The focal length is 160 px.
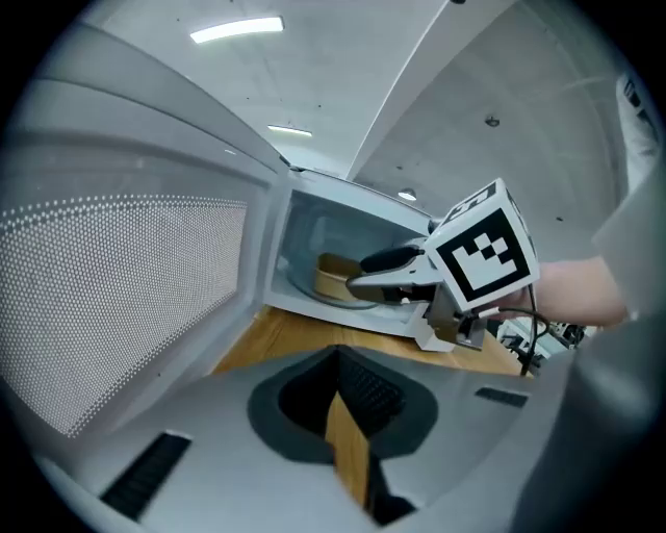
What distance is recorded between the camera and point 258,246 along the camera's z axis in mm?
193

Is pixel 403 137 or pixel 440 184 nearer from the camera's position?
pixel 403 137

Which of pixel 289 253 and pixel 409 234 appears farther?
pixel 289 253

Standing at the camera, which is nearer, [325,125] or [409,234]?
[409,234]

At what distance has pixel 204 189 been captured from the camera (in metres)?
0.085

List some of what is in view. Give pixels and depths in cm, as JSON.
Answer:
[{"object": "round tan food container", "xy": [336, 278], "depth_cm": 28.1}]

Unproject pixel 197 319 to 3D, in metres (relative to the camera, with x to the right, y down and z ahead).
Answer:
(-0.127, 0.049, 0.116)

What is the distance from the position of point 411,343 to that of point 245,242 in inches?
14.14

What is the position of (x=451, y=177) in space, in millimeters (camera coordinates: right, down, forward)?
(3223, -2428, 3342)

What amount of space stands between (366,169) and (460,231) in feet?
18.709

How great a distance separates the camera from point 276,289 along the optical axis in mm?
267

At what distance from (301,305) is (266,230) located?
143 millimetres

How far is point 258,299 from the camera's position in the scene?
0.772ft

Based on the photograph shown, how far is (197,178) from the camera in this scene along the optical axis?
0.243 feet

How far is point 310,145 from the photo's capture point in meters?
3.885

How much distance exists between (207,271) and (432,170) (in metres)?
5.055

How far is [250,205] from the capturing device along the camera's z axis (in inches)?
5.93

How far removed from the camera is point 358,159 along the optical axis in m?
2.535
